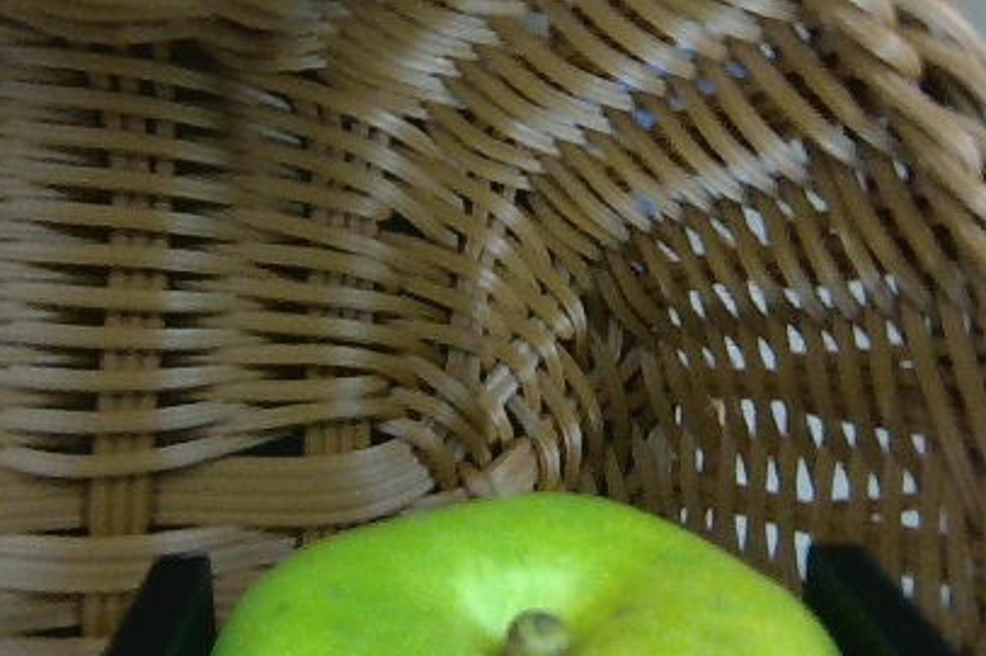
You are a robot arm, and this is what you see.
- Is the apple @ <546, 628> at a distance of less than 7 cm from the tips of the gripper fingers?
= yep
